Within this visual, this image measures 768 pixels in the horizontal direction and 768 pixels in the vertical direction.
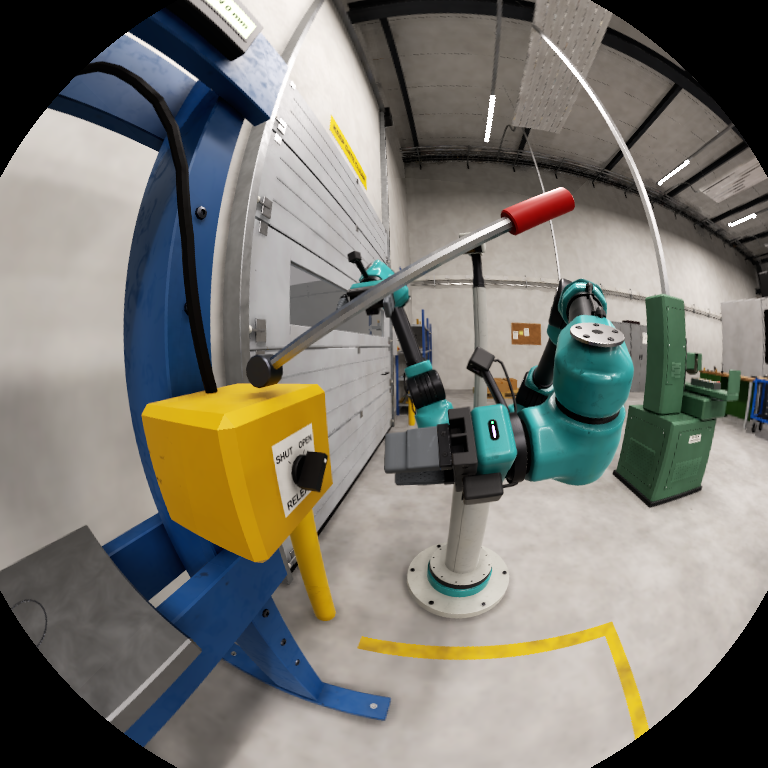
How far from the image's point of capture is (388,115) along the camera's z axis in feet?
10.209

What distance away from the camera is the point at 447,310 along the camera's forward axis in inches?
268.21

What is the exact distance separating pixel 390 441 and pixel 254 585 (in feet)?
1.131

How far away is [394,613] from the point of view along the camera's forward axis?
887mm

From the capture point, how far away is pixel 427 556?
1.232m

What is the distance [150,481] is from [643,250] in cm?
1121.2

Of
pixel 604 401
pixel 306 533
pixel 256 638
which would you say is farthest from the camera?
pixel 306 533

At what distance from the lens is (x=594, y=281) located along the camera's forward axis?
563.2cm

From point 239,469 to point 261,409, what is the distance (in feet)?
0.186

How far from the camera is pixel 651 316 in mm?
1273

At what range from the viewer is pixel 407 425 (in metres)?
3.934

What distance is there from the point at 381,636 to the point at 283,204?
2.075 m

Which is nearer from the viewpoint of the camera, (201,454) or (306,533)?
(201,454)

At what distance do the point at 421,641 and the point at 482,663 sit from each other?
283mm

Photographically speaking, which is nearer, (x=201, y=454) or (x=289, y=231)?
(x=201, y=454)

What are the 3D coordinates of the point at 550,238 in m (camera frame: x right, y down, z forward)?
(4.866, -4.252, 5.774)

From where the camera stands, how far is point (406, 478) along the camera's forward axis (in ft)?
0.855

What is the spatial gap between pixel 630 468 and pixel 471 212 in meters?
7.405

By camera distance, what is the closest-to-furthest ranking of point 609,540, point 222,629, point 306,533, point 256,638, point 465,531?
point 222,629, point 256,638, point 306,533, point 465,531, point 609,540

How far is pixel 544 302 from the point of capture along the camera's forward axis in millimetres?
6149

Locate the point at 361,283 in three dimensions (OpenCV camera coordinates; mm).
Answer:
(-55, -246, 609)

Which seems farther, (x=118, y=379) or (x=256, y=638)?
(x=118, y=379)

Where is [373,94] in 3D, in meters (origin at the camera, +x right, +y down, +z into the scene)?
(-0.192, -5.298, 2.681)
